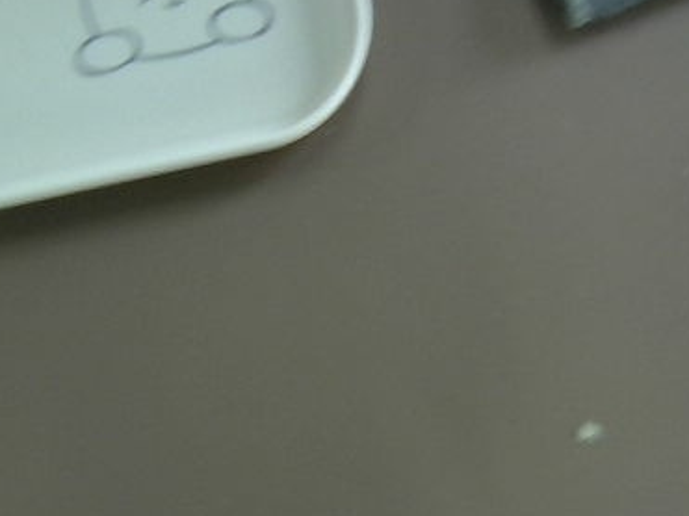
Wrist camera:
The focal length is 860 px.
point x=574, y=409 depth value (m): 0.242
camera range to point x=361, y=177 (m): 0.259
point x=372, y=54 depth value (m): 0.263
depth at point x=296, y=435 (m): 0.253
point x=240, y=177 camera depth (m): 0.265
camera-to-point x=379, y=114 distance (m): 0.261
